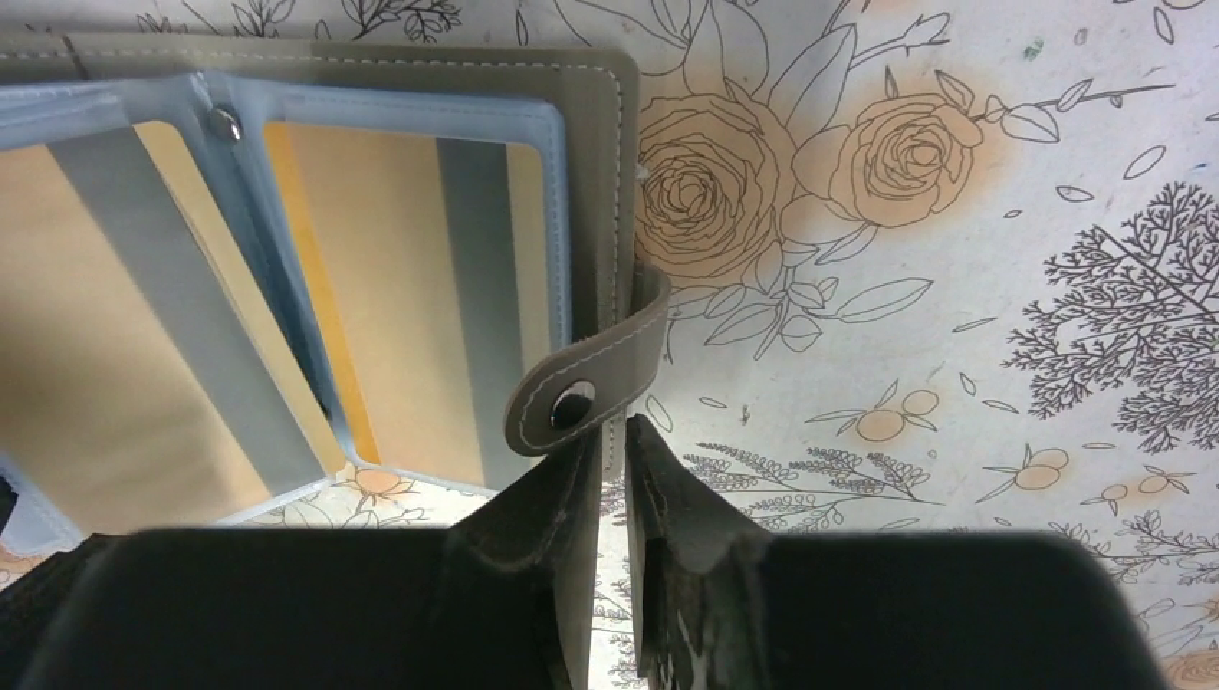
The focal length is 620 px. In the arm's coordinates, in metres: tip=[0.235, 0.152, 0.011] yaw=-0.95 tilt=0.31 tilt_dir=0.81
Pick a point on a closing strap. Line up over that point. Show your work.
Closing strap: pixel (603, 370)
Where the gripper would land: (614, 405)
Gap right in the picture ≈ 0.000 m
Gap up in the picture ≈ 0.027 m
Picture right, in the arm's axes = (cos(yaw), sin(yaw)) = (cos(-0.95), sin(-0.95)) = (0.582, -0.813)
Picture up, in the arm's axes = (-sin(yaw), cos(yaw)) = (0.813, 0.582)
Move = gap right × picture right + gap up × picture up = 0.000 × (0.582, -0.813) + 0.027 × (0.813, 0.582) = (0.022, 0.016) m
Target = tip + move = (0.235, 0.152) + (0.022, 0.016) = (0.257, 0.168) m
Distance to move = √(0.022² + 0.016²) = 0.027 m
Lined up before the move (within 0.02 m)? 0.027 ≥ 0.02, so no
